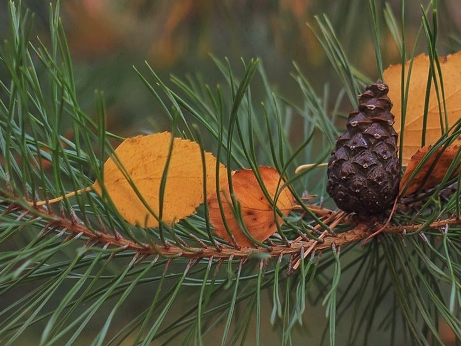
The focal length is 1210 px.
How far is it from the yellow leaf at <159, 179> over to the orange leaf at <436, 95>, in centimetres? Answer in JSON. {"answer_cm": 9.4}
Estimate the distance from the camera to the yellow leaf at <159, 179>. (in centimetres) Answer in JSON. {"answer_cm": 38.2}
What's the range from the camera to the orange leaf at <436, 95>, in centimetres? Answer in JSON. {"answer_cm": 39.2}
